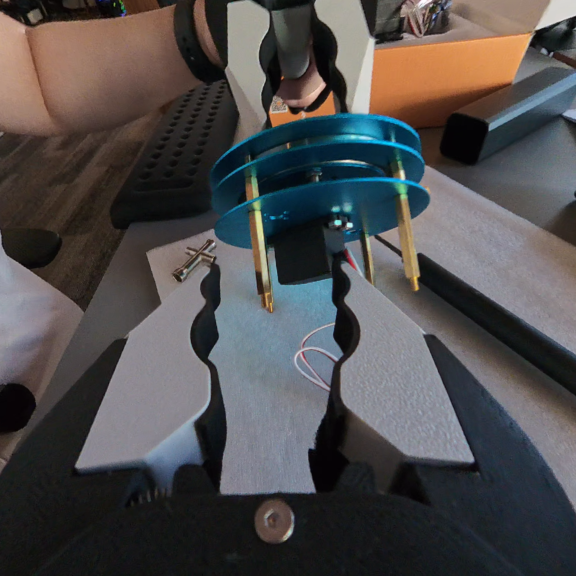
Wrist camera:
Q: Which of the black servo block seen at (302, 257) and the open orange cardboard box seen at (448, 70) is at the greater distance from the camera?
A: The open orange cardboard box
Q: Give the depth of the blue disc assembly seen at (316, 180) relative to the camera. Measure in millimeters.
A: 151 mm
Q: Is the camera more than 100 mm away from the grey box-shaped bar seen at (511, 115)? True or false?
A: True
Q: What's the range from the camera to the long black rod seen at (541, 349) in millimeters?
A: 173 mm
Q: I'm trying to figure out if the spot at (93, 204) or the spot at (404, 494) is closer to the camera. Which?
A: The spot at (404, 494)
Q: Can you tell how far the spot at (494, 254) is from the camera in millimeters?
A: 245 mm
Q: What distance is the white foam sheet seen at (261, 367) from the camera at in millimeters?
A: 195 mm
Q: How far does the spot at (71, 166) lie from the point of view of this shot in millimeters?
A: 2027 mm
